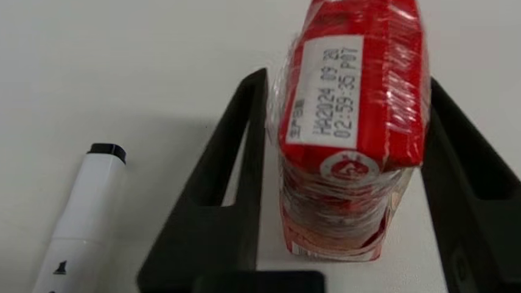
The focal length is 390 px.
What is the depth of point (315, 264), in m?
0.139
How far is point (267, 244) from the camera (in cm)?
14.2
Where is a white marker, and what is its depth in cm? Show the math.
Location: (76, 234)
Edge pixels: (57, 220), (112, 239)
Size in the image = √((112 − 57)² + (239 − 220)²) = 58 px
True size ≈ 1.9 cm
Distance = focal length × true size / size in the image = 390 × 1.9 / 58 = 12.8 cm
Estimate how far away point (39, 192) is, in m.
0.151
